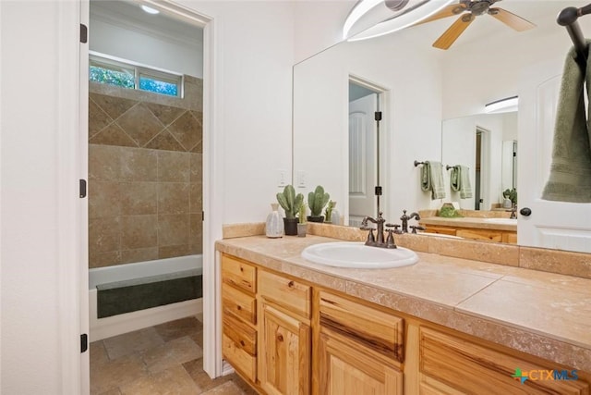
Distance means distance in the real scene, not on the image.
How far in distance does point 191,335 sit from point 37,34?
80.0 inches

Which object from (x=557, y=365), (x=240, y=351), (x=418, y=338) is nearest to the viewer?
(x=557, y=365)

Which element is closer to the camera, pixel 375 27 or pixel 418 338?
pixel 418 338

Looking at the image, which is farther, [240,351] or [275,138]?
[275,138]

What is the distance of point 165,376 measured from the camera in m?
1.74

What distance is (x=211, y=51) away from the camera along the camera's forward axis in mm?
1746

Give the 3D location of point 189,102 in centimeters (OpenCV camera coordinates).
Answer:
(-115, -104, 321)

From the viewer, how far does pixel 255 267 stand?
144 cm

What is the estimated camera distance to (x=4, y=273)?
1.23 m

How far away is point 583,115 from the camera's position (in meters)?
0.77

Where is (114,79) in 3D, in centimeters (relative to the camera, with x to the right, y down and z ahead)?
(-174, -114, 284)

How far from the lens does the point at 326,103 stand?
2.00m

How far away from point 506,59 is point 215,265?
68.6 inches

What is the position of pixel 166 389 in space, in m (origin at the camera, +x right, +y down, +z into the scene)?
(-0.71, 1.06, 1.62)

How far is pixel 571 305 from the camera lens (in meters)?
0.73

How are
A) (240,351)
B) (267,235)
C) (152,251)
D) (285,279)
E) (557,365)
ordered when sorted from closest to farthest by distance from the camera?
(557,365)
(285,279)
(240,351)
(267,235)
(152,251)

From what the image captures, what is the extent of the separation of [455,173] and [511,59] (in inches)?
19.5

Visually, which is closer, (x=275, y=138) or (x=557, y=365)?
(x=557, y=365)

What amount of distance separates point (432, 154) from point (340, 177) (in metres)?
0.62

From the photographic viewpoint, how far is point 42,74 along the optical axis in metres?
1.29

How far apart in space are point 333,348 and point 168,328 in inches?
71.3

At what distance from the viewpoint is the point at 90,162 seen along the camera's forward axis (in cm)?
264

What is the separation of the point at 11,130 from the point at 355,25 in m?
1.80
